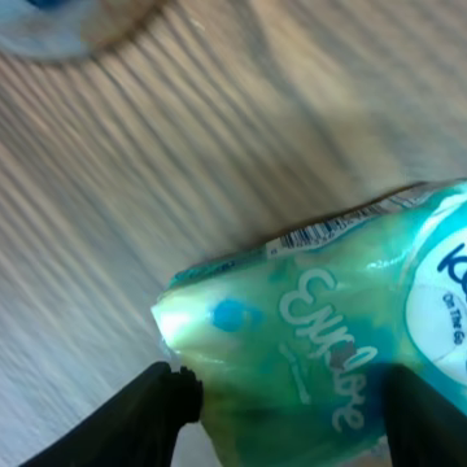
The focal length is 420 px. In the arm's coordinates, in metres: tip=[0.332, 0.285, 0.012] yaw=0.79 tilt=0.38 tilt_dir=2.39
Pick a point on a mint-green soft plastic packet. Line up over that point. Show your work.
Mint-green soft plastic packet: pixel (375, 289)
Spot straight below the gripper: (283, 386)
Error right in the picture: about 0.020 m
Error up in the picture: about 0.023 m
Picture right, in the arm's axes = (cos(yaw), sin(yaw)) = (cos(0.79), sin(0.79)) = (0.704, 0.710)
Picture up, in the arm's axes = (-sin(yaw), cos(yaw)) = (-0.710, 0.704)
Move = error right * picture right + error up * picture up = 0.020 * (0.704, 0.710) + 0.023 * (-0.710, 0.704) = (-0.002, 0.030) m
Goal = tip + move = (0.332, 0.285) + (-0.002, 0.030) = (0.330, 0.315) m
Length of the move = sqrt((-0.002)^2 + 0.030^2) = 0.030 m
Lined up to begin with (within 0.02 m)? 0.030 >= 0.02, so no
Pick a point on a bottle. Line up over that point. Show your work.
Bottle: pixel (42, 30)
Spot straight below the gripper: (283, 386)
Error right in the picture: about -0.052 m
Error up in the picture: about 0.078 m
Picture right, in the arm's axes = (cos(yaw), sin(yaw)) = (cos(0.79), sin(0.79)) = (0.704, 0.710)
Picture up, in the arm's axes = (-sin(yaw), cos(yaw)) = (-0.710, 0.704)
Move = error right * picture right + error up * picture up = -0.052 * (0.704, 0.710) + 0.078 * (-0.710, 0.704) = (-0.092, 0.018) m
Goal = tip + move = (0.332, 0.285) + (-0.092, 0.018) = (0.240, 0.303) m
Length of the move = sqrt((-0.092)^2 + 0.018^2) = 0.094 m
Lined up to begin with (within 0.02 m)? 0.094 >= 0.02, so no
